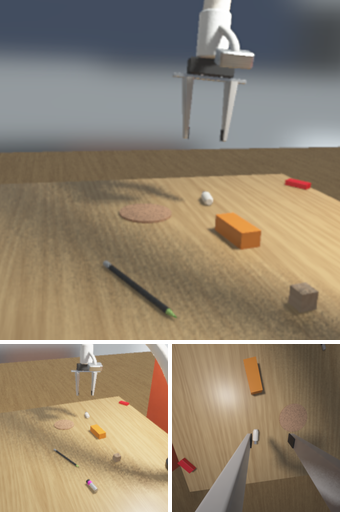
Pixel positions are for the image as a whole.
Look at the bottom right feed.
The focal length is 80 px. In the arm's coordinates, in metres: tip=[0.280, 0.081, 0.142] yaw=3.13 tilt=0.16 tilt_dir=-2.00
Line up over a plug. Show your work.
Plug: pixel (255, 436)
Going straight down, the gripper lands at: (261, 424)
Error right in the image ≈ -0.021 m
Error up in the image ≈ -0.031 m
Image right, in the arm's axes = (cos(yaw), sin(yaw)) = (cos(3.13), sin(3.13)) = (-1.000, 0.012)
Image up, in the arm's axes = (-sin(yaw), cos(yaw)) = (-0.012, -1.000)
Move = error right × image right + error up × image up = -0.021 × (-1.000, 0.012) + (-0.031) × (-0.012, -1.000) = (0.021, 0.031) m
Goal = tip + move = (0.280, 0.081) + (0.021, 0.031) = (0.301, 0.112) m
Length of the move = √(0.021² + 0.031²) = 0.037 m
Lined up before the move (within 0.02 m)? 0.037 ≥ 0.02, so no
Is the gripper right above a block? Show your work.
Block: pixel (253, 375)
Going straight down, the gripper lands at: (261, 424)
Error right in the image ≈ -0.026 m
Error up in the image ≈ 0.135 m
Image right, in the arm's axes = (cos(yaw), sin(yaw)) = (cos(3.13), sin(3.13)) = (-1.000, 0.012)
Image up, in the arm's axes = (-sin(yaw), cos(yaw)) = (-0.012, -1.000)
Move = error right × image right + error up × image up = -0.026 × (-1.000, 0.012) + 0.135 × (-0.012, -1.000) = (0.024, -0.135) m
Goal = tip + move = (0.280, 0.081) + (0.024, -0.135) = (0.304, -0.054) m
Length of the move = √(0.024² + (-0.135)²) = 0.137 m
Lined up (within 0.02 m)? 0.137 ≥ 0.02, so no
